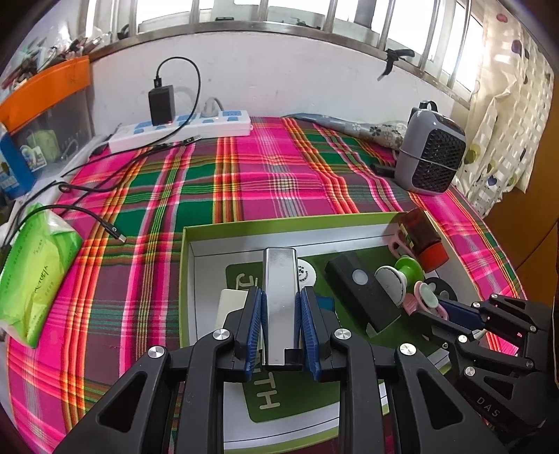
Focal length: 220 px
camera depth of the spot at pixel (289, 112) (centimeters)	42.1
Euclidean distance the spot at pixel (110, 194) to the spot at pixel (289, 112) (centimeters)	38.8
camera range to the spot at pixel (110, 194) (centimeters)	20.3
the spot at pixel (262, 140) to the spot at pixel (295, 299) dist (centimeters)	28.0
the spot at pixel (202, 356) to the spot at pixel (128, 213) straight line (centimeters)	19.3
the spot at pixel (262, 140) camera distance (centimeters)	32.0
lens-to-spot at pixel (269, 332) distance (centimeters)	10.6
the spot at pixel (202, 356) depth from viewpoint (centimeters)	6.5
